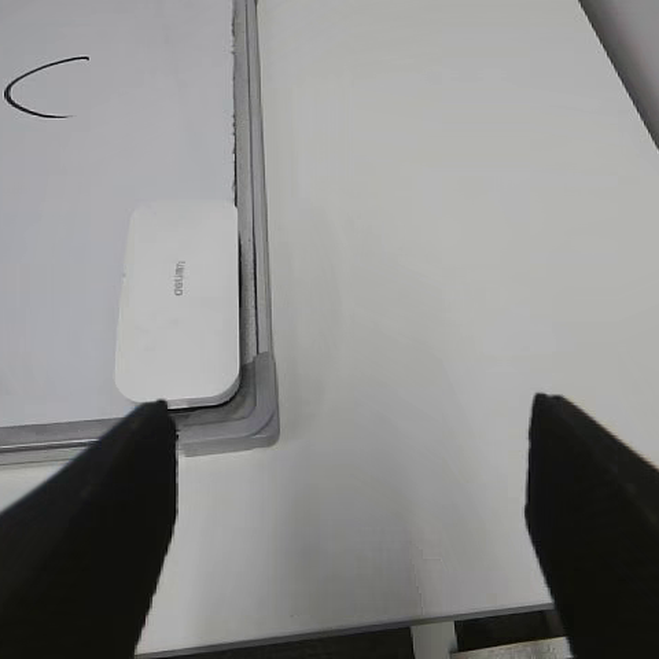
Query: What's the approach distance from the fingertips to the eraser near (177, 305)? Use millimeters.
Result: 223 millimeters
Query: How far the fingers are from the blackboard near (26, 247)? Use millimeters.
Result: 344 millimeters
Query: sideways move needed to align with the eraser near (177, 305)? Use millimeters.
Result: left: 86 millimeters
